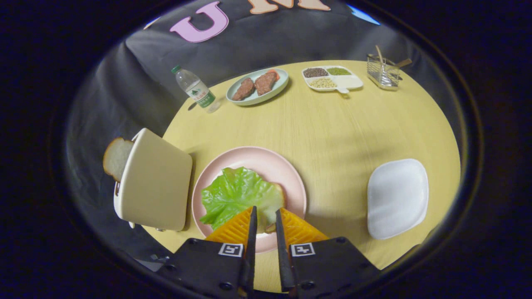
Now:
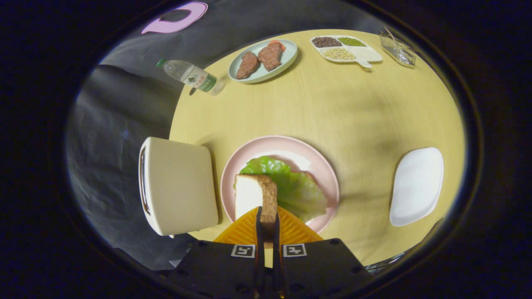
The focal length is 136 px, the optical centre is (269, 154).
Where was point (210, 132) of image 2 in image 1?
[197, 144]
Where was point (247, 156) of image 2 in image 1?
[225, 164]
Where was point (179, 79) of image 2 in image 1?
[184, 89]
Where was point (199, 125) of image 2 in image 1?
[189, 136]
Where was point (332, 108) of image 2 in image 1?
[307, 130]
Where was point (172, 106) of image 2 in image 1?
[169, 117]
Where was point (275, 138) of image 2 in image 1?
[251, 150]
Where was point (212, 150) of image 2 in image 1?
[194, 160]
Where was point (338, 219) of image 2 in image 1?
hidden
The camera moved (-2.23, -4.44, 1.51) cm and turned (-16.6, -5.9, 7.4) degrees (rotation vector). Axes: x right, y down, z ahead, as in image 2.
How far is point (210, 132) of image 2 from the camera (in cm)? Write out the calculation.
Match in image 1: (197, 144)
Lens distortion: too large to triangulate
Depth by eye ≈ 34.0 cm
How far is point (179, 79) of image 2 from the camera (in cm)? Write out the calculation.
Match in image 1: (184, 89)
Lens distortion: too large to triangulate
Depth by eye ≈ 24.4 cm
